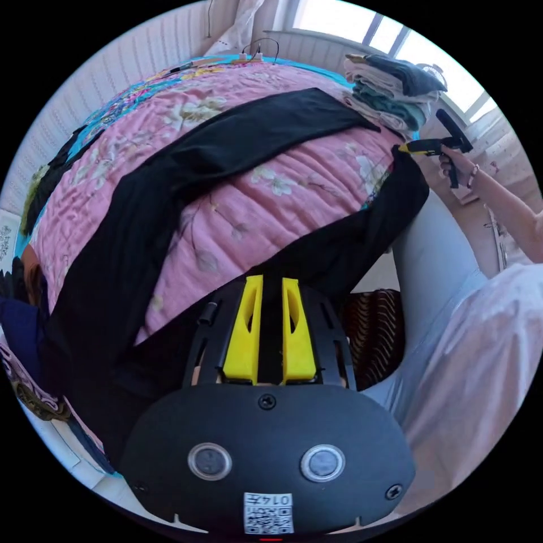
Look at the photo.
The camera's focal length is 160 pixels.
Operator: Estimate the camera's range to point x=278, y=231.
A: 39.9 cm B: 20.5 cm
Robot: B: 20.5 cm
Operator: Let me check the distance from point x=383, y=360 to point x=278, y=231.
A: 156.5 cm B: 32.5 cm C: 14.8 cm D: 71.3 cm
Robot: B: 32.5 cm
Operator: Relative to the camera, is point x=167, y=268 nearer than point x=329, y=180?
A: Yes B: No
Robot: A: Yes
Operator: What distance separates point x=383, y=360 from the camera?
A: 25.7 cm B: 12.3 cm
Robot: A: 25.7 cm
